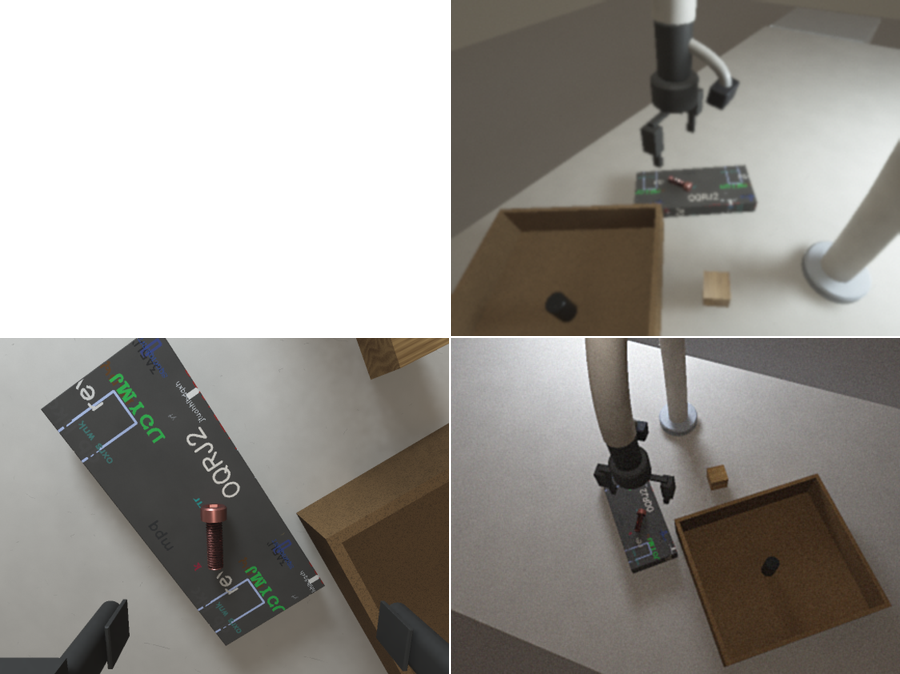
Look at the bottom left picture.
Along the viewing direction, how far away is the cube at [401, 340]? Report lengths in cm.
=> 18.4 centimeters
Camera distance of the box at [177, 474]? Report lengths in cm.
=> 20.4 centimeters
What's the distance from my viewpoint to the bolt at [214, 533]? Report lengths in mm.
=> 200 millimeters
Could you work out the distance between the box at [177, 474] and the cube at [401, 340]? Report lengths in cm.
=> 17.2 centimeters
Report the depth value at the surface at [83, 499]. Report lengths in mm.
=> 236 millimeters
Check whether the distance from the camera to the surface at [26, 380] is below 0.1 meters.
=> no
